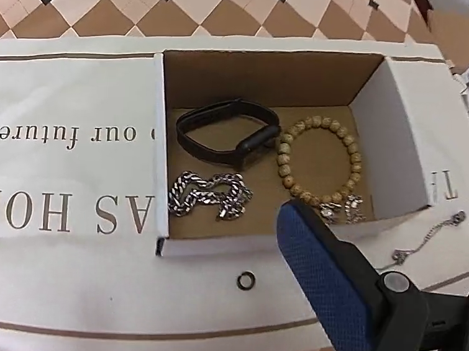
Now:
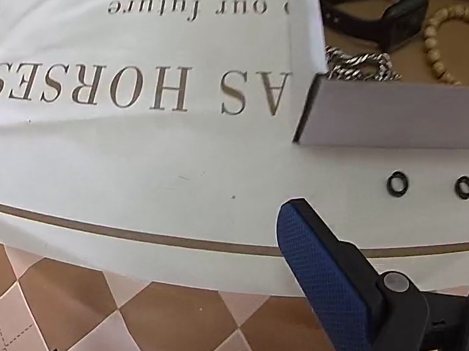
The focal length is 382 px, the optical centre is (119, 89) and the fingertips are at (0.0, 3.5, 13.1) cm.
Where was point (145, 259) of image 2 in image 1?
[50, 347]
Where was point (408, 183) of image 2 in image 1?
[255, 280]
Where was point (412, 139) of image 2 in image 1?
[258, 248]
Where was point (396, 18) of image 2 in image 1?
[247, 150]
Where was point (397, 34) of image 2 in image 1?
[251, 157]
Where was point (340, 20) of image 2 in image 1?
[198, 148]
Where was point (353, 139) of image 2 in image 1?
[206, 252]
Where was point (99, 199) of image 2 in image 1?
[8, 302]
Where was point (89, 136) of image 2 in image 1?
out of view
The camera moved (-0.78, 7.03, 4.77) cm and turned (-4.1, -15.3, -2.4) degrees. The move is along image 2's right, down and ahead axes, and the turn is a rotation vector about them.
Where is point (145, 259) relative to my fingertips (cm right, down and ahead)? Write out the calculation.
Match in image 1: (50, 347)
Lens distortion: too large to triangulate
Estimated depth ≈ 18.2 cm
Right of the camera ≈ 1.3 cm
Down from the camera ≈ 8.7 cm
Offset = (right, down, depth) - fingertips = (1.3, 8.7, 18.2) - (0.0, 3.5, 13.1) = (1.3, 5.2, 5.1) cm
Is that point where the fingertips would close? no
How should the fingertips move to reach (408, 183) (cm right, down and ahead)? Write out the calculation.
Match in image 1: (255, 280)
Lens distortion: too large to triangulate
Estimated depth ≈ 15.6 cm
Right of the camera ≈ 15.4 cm
Down from the camera ≈ 5.0 cm
Offset = (right, down, depth) - fingertips = (15.4, 5.0, 15.6) - (0.0, 3.5, 13.1) = (15.4, 1.5, 2.5) cm
Is that point where the fingertips would close? no
